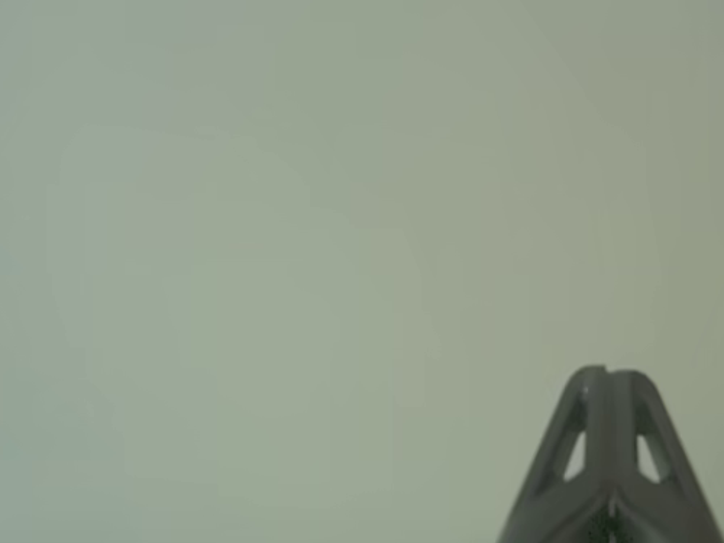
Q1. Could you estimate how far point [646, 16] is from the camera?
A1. The estimated depth of point [646, 16] from the camera is 65.4 centimetres.

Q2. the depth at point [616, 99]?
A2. From where the picture was taken, point [616, 99] is about 69.7 centimetres away.

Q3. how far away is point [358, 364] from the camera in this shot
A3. The z-distance from the camera to point [358, 364] is 91.1 centimetres.

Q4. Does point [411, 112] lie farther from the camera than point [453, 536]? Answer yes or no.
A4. No

